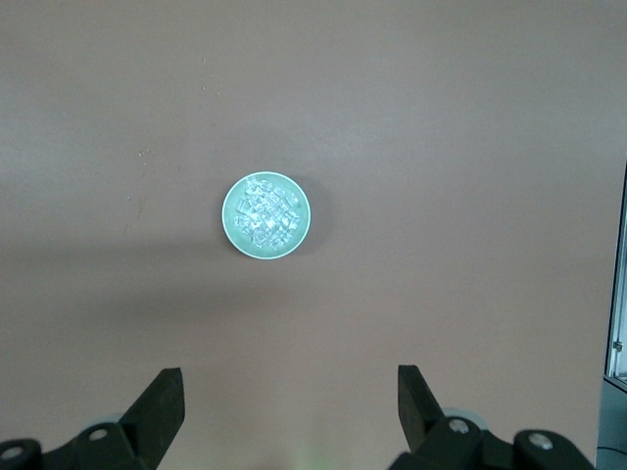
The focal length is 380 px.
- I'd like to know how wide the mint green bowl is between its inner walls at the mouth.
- Approx. 127 mm
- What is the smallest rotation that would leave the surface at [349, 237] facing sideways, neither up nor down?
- Approx. 90°
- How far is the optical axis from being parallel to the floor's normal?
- Approx. 9°
